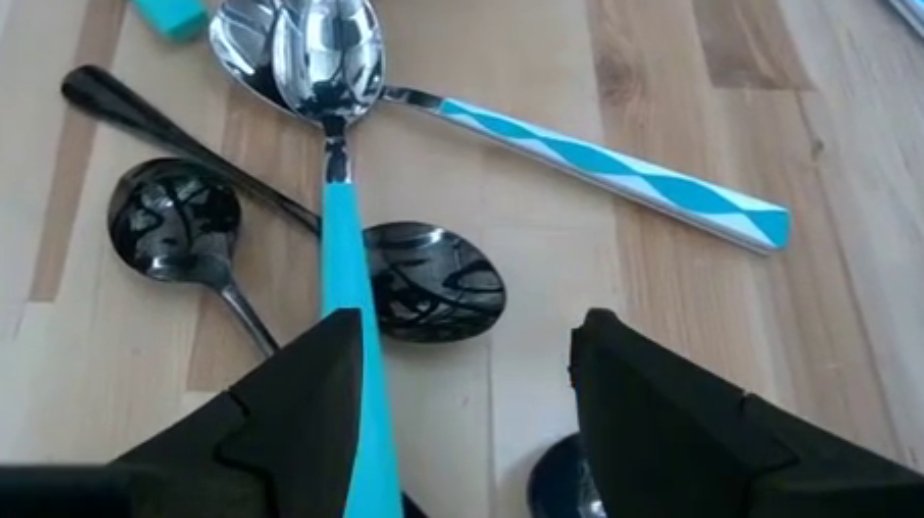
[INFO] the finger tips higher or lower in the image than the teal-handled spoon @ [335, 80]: Lower
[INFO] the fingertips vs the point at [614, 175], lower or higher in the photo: Lower
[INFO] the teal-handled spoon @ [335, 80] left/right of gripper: Left
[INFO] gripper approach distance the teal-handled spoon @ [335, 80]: 4.9 in
